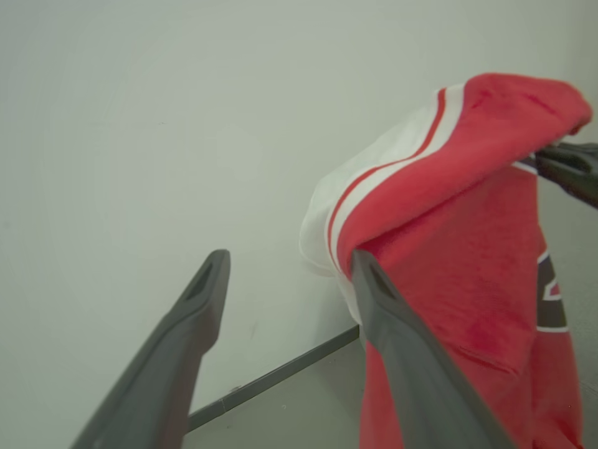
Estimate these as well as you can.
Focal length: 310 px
- which one is more distant pixel (329, 355) or pixel (362, 79)
A) pixel (329, 355)
B) pixel (362, 79)
- A
- So how far is pixel (62, 47) from pixel (362, 79)?
A) 422 mm
B) 205 mm
C) 869 mm
- A
- For pixel (16, 252) and pixel (62, 47), whose distance to the camera is larger?
A) pixel (62, 47)
B) pixel (16, 252)
- B
- Find the depth of pixel (228, 339).
A) 306 mm
B) 585 mm
- B
